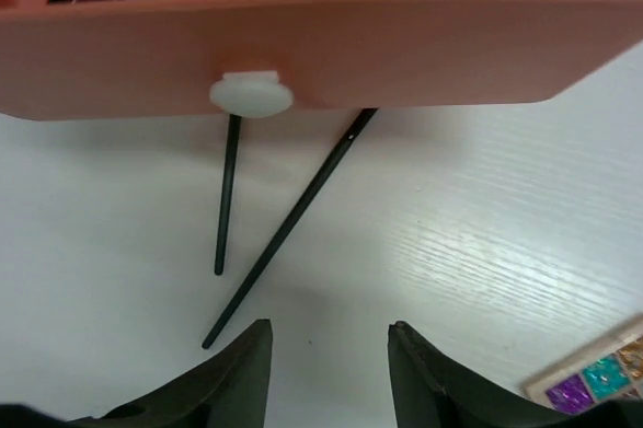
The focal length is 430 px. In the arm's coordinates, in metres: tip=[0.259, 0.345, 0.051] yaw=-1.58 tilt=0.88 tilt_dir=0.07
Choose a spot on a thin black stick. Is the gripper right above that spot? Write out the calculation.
Thin black stick: at (345, 142)
Going straight down, the gripper lands at: (344, 314)
Error right in the picture ≈ 0.002 m
Error up in the picture ≈ 0.085 m
Picture right, in the arm's axes = (cos(yaw), sin(yaw)) = (cos(-1.58), sin(-1.58)) = (-0.009, -1.000)
Picture up, in the arm's axes = (-sin(yaw), cos(yaw)) = (1.000, -0.009)
Move = error right × picture right + error up × picture up = 0.002 × (-0.009, -1.000) + 0.085 × (1.000, -0.009) = (0.085, -0.003) m
Goal = tip + move = (0.259, 0.345) + (0.085, -0.003) = (0.344, 0.342) m
Distance to move = √(0.085² + (-0.003)²) = 0.085 m
Lined up (within 0.02 m)? 0.085 ≥ 0.02, so no
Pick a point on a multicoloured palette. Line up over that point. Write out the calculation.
Multicoloured palette: at (632, 363)
Going straight down, the gripper lands at: (344, 314)
Error right in the picture ≈ 0.137 m
Error up in the picture ≈ -0.024 m
Picture right, in the arm's axes = (cos(yaw), sin(yaw)) = (cos(-1.58), sin(-1.58)) = (-0.009, -1.000)
Picture up, in the arm's axes = (-sin(yaw), cos(yaw)) = (1.000, -0.009)
Move = error right × picture right + error up × picture up = 0.137 × (-0.009, -1.000) + (-0.024) × (1.000, -0.009) = (-0.025, -0.137) m
Goal = tip + move = (0.259, 0.345) + (-0.025, -0.137) = (0.234, 0.208) m
Distance to move = √((-0.025)² + (-0.137)²) = 0.139 m
Lined up to begin with (within 0.02 m)? 0.139 ≥ 0.02, so no
